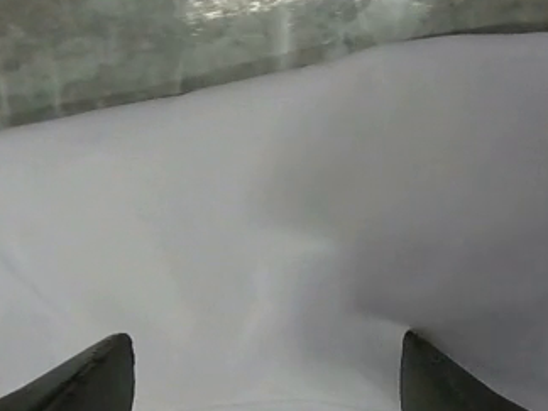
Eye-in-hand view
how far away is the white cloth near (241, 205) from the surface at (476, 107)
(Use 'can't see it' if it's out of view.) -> About 7.0 cm, straight-line.
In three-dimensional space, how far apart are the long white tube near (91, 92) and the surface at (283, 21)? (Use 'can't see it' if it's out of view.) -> can't see it
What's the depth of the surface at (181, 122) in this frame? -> It's about 18.5 cm away.
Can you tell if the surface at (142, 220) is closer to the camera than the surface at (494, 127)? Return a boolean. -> False
